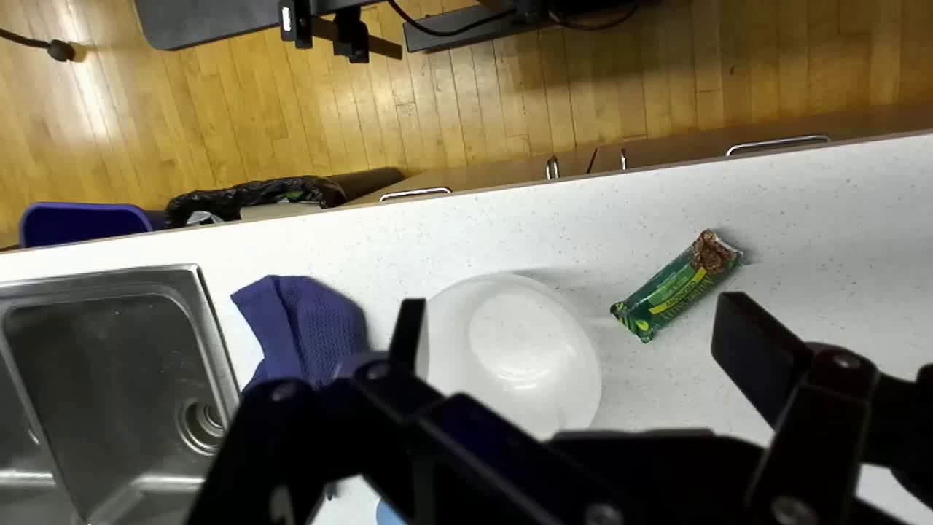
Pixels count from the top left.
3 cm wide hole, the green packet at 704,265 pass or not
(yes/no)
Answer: no
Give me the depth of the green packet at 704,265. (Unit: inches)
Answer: around 20.8 in
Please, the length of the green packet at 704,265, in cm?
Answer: around 12.7 cm
